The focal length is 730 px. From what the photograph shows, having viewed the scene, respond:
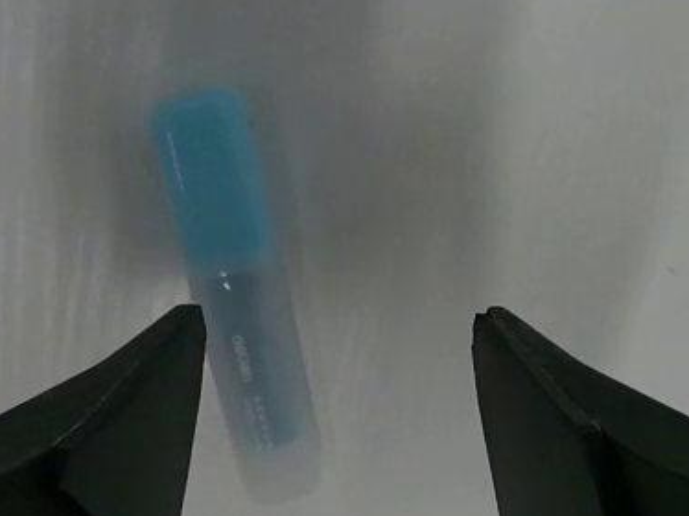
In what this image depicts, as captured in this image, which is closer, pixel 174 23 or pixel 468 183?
pixel 174 23

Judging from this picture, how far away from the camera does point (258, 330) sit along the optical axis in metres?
0.196

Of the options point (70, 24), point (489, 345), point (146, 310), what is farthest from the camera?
point (146, 310)

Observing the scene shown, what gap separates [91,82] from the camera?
179 millimetres

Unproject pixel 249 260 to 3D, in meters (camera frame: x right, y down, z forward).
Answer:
(-0.024, 0.001, 0.186)

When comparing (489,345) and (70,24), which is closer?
(489,345)

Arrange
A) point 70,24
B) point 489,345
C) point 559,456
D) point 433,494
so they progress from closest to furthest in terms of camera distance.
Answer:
1. point 559,456
2. point 489,345
3. point 70,24
4. point 433,494

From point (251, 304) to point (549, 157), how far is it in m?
0.091

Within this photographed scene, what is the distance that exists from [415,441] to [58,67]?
14.4 centimetres

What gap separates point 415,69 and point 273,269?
0.065m

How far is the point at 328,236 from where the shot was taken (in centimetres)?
19.8

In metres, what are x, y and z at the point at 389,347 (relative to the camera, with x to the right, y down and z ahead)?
(0.013, 0.025, 0.210)

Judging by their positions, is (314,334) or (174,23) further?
(314,334)

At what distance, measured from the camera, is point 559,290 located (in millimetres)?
212

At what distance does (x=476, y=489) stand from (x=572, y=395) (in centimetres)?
14.0

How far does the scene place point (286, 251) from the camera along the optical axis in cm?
19.8

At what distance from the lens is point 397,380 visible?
213mm

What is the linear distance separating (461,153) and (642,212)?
5.8cm

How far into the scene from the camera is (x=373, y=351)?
0.210 m

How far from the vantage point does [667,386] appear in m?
0.226

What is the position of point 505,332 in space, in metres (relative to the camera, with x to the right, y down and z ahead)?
(0.028, 0.013, 0.129)

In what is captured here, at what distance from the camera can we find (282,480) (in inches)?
8.55

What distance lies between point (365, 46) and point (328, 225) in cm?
4.8
